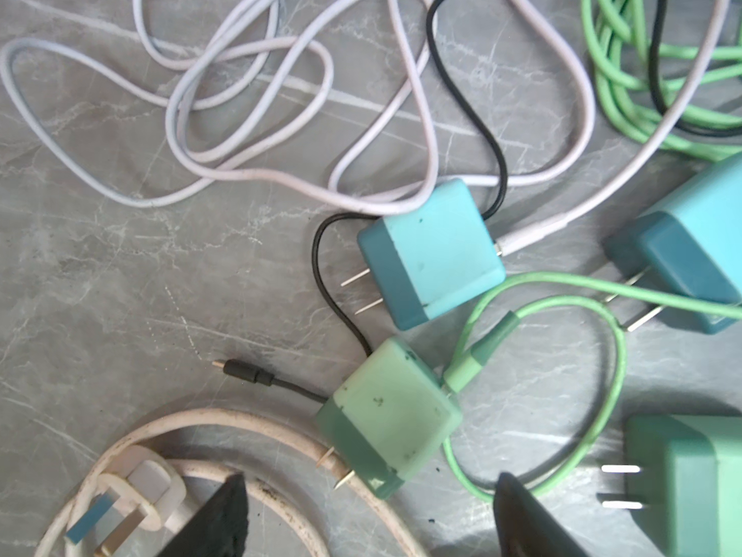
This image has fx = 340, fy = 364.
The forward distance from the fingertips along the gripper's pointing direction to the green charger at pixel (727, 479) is 0.011 meters.
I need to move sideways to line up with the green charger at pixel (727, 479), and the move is 0.115 meters right.
